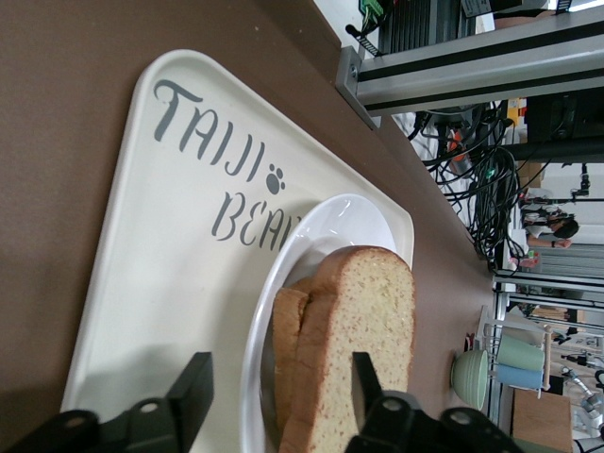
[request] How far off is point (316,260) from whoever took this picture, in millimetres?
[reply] 259 millimetres.
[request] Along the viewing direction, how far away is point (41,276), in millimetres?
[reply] 133 millimetres.
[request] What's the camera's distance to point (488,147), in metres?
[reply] 0.688 metres.
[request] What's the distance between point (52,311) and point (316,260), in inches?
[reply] 6.3 inches.
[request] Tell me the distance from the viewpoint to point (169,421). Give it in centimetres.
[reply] 10.6 centimetres.
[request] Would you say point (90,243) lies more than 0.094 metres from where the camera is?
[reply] Yes.
